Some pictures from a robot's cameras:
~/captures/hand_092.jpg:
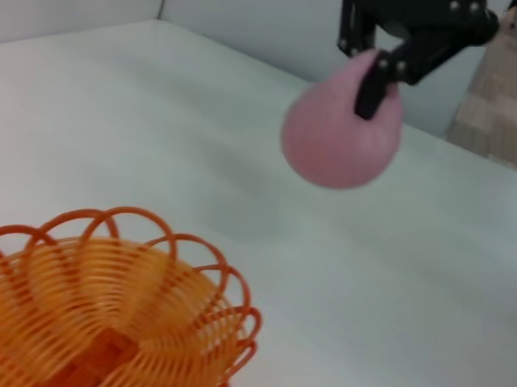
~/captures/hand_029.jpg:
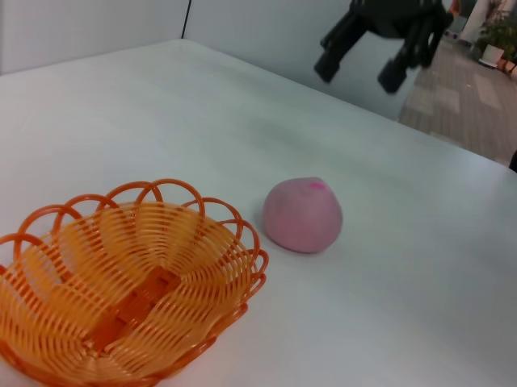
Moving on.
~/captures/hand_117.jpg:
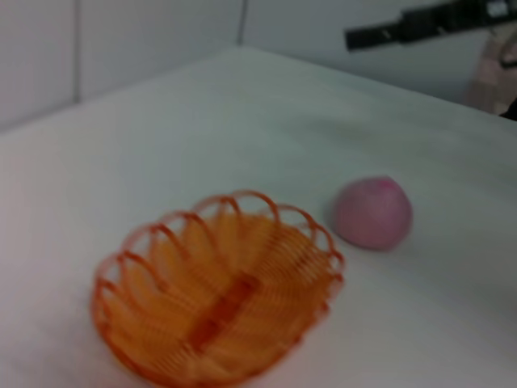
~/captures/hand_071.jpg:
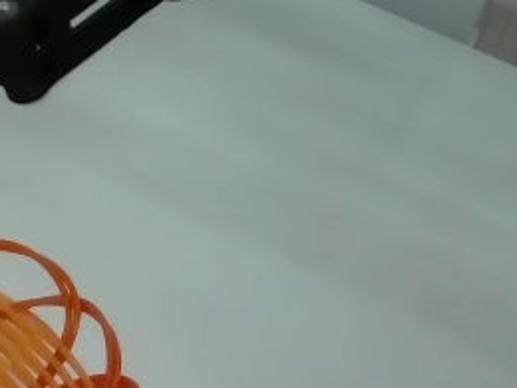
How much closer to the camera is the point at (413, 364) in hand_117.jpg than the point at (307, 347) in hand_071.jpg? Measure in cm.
11.1 cm
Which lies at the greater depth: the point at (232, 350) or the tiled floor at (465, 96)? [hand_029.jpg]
the tiled floor at (465, 96)
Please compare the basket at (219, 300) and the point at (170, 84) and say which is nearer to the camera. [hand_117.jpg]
the basket at (219, 300)
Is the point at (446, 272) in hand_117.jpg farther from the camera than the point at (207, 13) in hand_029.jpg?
no
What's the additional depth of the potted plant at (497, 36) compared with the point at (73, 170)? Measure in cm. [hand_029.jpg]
523.5 cm
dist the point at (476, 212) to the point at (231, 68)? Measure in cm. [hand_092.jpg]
32.6 cm
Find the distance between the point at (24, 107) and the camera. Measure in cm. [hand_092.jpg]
51.2 cm
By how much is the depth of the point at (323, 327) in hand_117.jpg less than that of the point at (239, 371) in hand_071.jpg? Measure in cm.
7.2 cm
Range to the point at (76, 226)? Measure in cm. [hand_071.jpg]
43.9 cm
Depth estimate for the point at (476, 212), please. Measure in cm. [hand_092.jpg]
61.7 cm
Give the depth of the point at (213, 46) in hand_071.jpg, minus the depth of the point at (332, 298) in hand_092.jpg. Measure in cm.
23.0 cm
